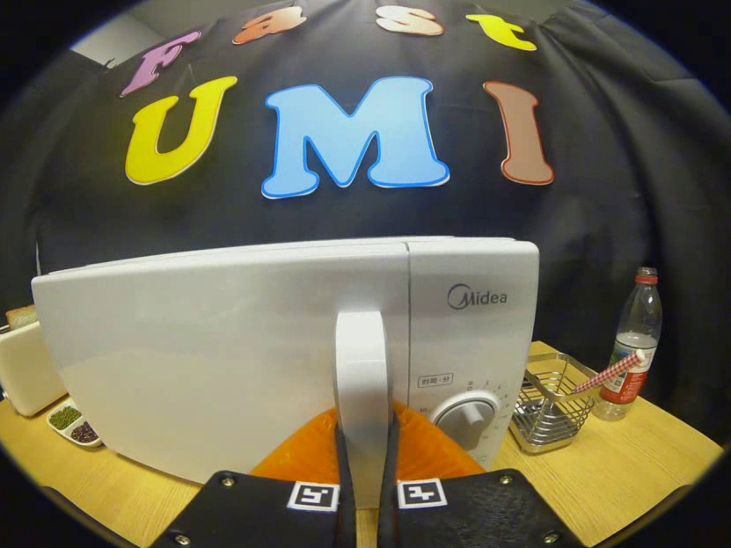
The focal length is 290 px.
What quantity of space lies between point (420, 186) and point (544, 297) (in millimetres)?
362

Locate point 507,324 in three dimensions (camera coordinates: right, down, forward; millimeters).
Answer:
(72, 28, 132)

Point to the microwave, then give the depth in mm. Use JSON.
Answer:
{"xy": [219, 353], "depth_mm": 125}

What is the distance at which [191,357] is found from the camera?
0.12 meters

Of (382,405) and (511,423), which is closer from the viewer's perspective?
(382,405)

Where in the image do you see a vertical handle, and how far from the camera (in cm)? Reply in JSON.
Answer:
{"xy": [361, 388], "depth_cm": 10.0}

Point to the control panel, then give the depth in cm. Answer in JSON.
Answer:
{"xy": [470, 317], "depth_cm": 13.0}

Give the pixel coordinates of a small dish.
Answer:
(74, 423)

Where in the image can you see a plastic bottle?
(632, 344)

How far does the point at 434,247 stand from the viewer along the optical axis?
0.412 feet

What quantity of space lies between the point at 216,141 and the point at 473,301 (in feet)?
1.88

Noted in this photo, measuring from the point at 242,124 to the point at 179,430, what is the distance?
1.874ft

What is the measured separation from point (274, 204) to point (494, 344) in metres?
0.44

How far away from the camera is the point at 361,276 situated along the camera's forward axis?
12.4 cm

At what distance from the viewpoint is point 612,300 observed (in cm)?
47.1

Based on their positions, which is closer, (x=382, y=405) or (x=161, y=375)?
(x=382, y=405)

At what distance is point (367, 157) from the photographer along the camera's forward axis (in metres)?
0.46

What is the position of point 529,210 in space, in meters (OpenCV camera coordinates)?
(0.318, -0.148, 0.488)

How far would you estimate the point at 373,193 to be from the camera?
466mm

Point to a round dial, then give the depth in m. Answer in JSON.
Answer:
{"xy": [467, 419], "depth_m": 0.132}

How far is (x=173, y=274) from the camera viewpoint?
119mm

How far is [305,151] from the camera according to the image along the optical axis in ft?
1.50

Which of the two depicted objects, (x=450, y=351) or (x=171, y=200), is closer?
(x=450, y=351)
